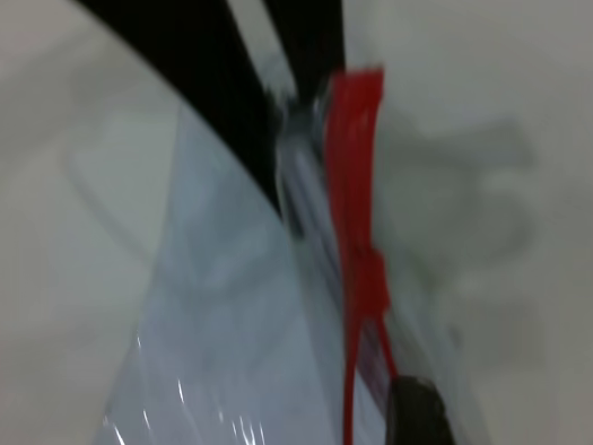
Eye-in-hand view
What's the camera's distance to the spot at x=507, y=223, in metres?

0.303 metres

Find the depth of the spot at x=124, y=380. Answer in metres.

0.319 metres

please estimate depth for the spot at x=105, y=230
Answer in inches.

13.9 inches

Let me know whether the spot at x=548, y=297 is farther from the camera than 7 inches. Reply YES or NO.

YES

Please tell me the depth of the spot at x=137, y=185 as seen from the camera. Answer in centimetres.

35.8 centimetres

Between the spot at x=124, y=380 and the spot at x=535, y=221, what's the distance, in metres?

0.198 metres

